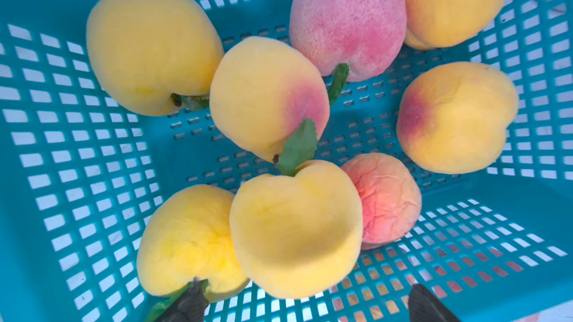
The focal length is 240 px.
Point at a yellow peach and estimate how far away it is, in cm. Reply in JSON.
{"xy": [294, 230], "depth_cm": 11.1}
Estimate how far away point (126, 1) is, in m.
0.127
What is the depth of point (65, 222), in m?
0.125
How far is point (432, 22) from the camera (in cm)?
16.2
